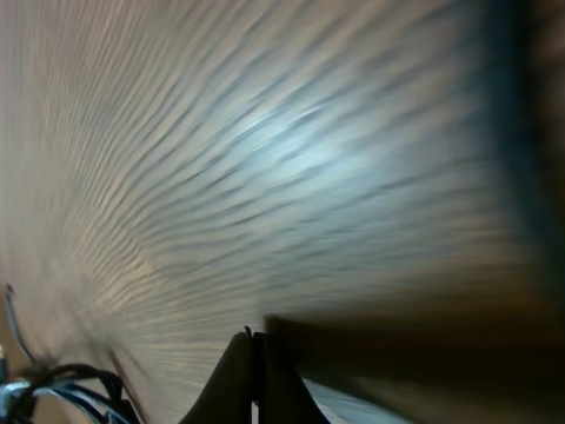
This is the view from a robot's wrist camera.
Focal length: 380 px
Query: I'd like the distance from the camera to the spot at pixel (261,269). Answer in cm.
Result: about 8.4 centimetres
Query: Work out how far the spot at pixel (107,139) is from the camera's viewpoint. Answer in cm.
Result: about 11.1 centimetres
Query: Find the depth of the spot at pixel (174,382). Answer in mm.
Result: about 162 millimetres
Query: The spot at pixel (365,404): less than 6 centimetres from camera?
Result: no
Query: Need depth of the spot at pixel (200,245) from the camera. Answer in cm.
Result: about 9.8 centimetres
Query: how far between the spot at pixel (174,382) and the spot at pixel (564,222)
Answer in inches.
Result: about 6.3 inches
